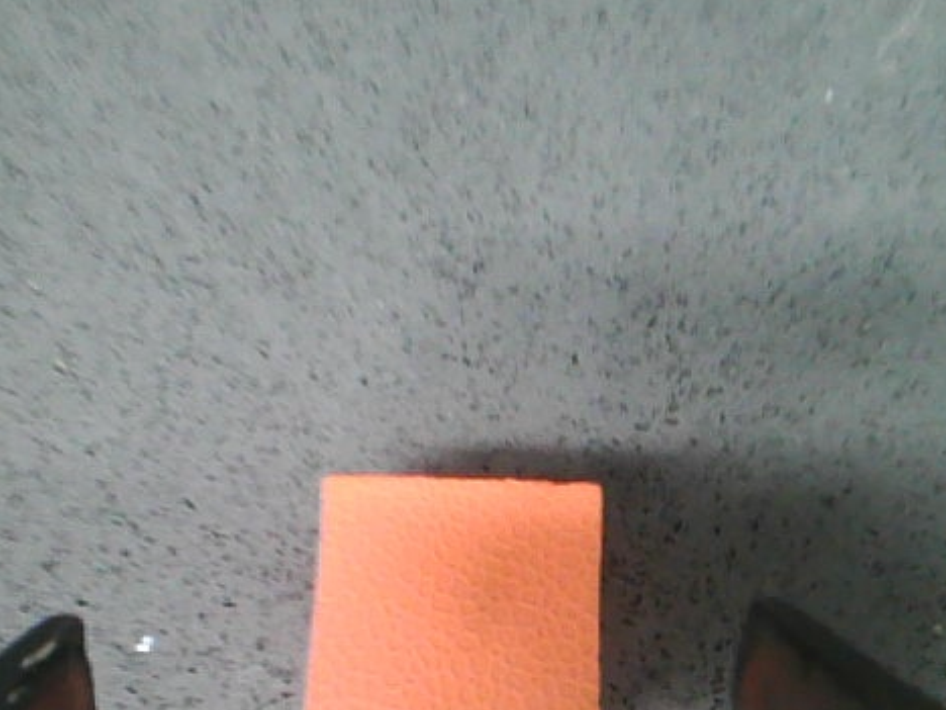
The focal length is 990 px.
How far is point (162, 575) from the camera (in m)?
0.273
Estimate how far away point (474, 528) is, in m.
0.206
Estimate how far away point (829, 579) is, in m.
0.256
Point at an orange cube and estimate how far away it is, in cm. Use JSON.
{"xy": [455, 595], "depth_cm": 20.3}
